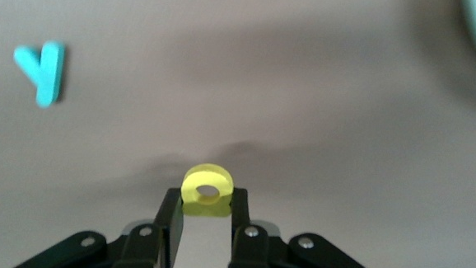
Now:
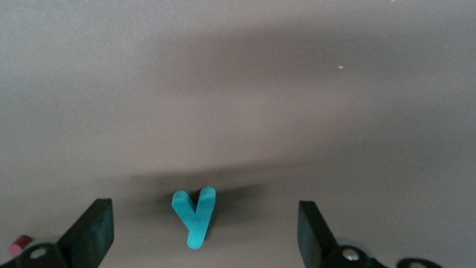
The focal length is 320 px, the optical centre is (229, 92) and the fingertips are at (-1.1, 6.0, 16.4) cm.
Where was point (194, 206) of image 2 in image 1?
[38, 58]
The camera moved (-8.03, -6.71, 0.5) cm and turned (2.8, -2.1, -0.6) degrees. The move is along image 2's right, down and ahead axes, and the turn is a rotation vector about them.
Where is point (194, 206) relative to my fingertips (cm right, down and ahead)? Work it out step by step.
Match in image 1: (38, 58)
Lens distortion: small
With the camera's turn undone = (38, 58) rotated by (-2.8, 2.1, 0.6) degrees = (55, 72)
Disparity in x = 55 − 194 = -139 px
Pixels from centre = 55 − 229 = -174 px
Depth = (focal length × move right − pixels from centre × move ahead) ÷ disparity = (320 × (-8.03) − (-174) × 0.5) ÷ (-139) = (-2569.6 − (-87)) ÷ (-139) = -2482.6 ÷ (-139) = 17.9 cm
Right of the camera = (x − centre x) × depth ÷ focal length = (194 − 229) × 17.9 ÷ 320 = -2.0 cm
Down from the camera = (y − centre y) × depth ÷ focal length = (206 − 92) × 17.9 ÷ 320 = 6.4 cm
From the fingertips = (right, down, depth) − fingertips = (-2.0, 6.4, 17.9) − (-1.1, 6.0, 16.4) = (-0.9, 0.4, 1.5) cm
Is that point where the fingertips would close? maybe
